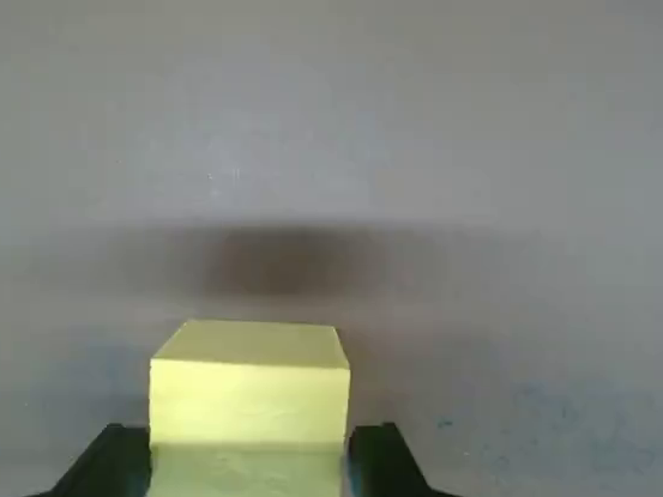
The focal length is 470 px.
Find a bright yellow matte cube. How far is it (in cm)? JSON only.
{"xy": [248, 397], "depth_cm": 13.8}
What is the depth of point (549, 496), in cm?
20.9
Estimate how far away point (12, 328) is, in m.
0.199
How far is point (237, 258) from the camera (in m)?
0.195
